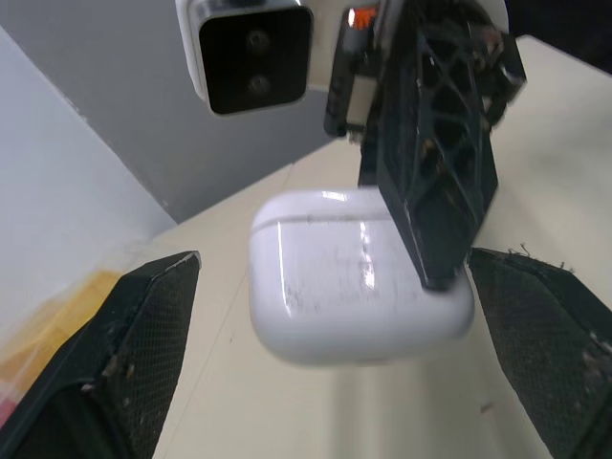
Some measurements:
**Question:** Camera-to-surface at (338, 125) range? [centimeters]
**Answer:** 14.6

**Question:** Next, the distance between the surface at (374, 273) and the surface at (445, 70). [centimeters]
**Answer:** 5.5

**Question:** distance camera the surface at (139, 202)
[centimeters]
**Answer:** 85.4

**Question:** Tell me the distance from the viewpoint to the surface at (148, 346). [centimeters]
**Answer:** 6.9

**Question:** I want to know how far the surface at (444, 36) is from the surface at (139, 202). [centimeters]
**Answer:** 86.3

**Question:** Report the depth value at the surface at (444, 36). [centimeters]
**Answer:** 10.1

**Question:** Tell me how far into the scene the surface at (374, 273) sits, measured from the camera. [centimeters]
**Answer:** 8.6

